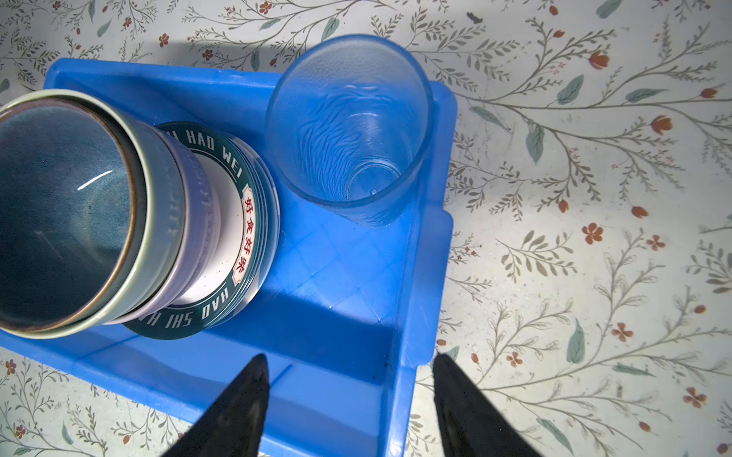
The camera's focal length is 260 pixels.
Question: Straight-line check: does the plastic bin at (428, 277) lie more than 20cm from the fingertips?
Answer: No

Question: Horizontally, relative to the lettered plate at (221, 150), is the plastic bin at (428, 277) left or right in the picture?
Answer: Right

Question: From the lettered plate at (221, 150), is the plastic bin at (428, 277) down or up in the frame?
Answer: Down

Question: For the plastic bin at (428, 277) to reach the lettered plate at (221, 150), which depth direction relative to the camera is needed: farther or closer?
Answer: Farther

